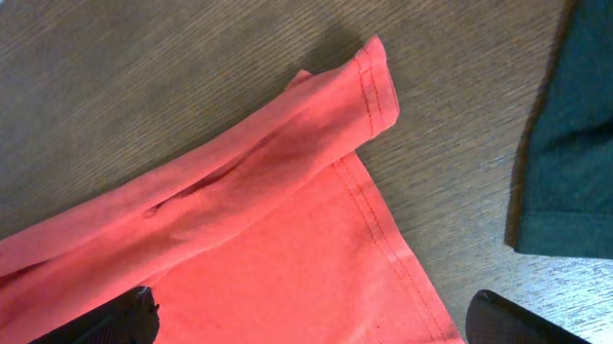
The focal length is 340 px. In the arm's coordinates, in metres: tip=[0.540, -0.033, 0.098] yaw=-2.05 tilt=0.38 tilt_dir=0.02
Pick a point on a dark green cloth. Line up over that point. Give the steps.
Dark green cloth: at (583, 196)
Where the gripper would land: (345, 227)
Gap right in the image ≈ 0.120 m
Gap up in the image ≈ 0.022 m
Image right, in the arm's axes = (cos(yaw), sin(yaw)) = (cos(-2.05), sin(-2.05)) = (-0.461, -0.887)
Image up, in the arm's axes = (-sin(yaw), cos(yaw)) = (0.887, -0.461)
Move = gap right × image right + gap up × image up = 0.120 × (-0.461, -0.887) + 0.022 × (0.887, -0.461) = (-0.036, -0.117) m
New position = tip + move = (0.540, -0.033) + (-0.036, -0.117) = (0.504, -0.150) m
Length of the move = √((-0.036)² + (-0.117)²) = 0.122 m
Lined up before moving (within 0.02 m)? 0.122 ≥ 0.02, so no
